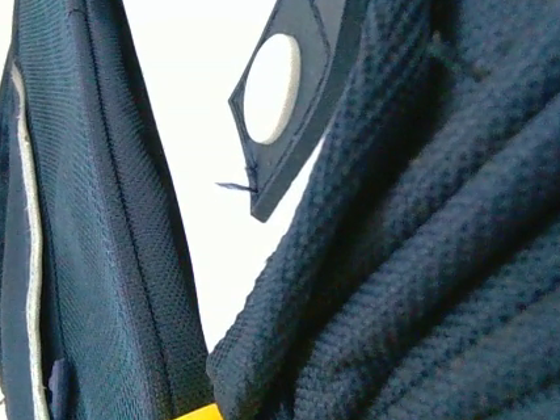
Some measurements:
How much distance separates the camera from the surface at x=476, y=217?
About 5.2cm.
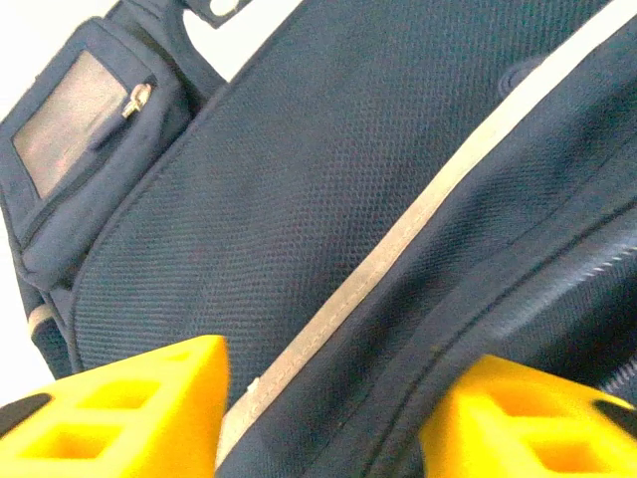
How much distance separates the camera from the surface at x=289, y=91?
About 14.3cm.
